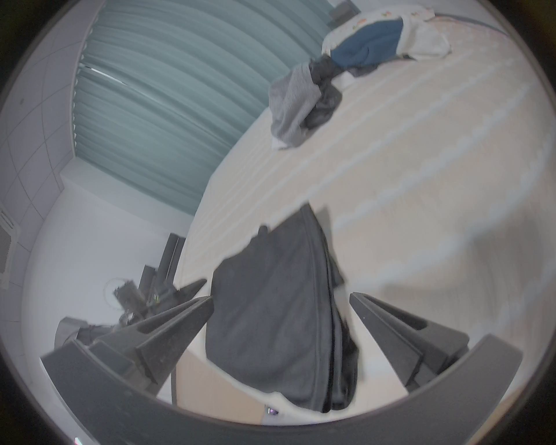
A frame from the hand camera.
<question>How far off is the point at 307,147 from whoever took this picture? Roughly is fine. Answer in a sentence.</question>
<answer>In camera coordinates, the point at 307,147 has a depth of 0.29 metres.</answer>
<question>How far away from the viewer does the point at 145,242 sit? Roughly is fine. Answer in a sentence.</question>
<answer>In camera coordinates, the point at 145,242 has a depth of 2.03 metres.</answer>
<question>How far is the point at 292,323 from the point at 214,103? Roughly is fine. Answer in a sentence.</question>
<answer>Measured point to point, the point at 292,323 and the point at 214,103 are 1.70 metres apart.</answer>
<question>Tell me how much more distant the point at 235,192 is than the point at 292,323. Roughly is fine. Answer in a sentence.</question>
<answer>The distance from the camera to the point at 235,192 exceeds that to the point at 292,323 by 0.39 metres.</answer>
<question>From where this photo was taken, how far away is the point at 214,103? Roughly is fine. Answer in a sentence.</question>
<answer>From the lens, the point at 214,103 is about 1.13 metres away.</answer>
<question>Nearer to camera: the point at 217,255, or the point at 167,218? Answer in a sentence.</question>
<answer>Of the point at 217,255 and the point at 167,218, the one in front from the camera's view is the point at 217,255.</answer>
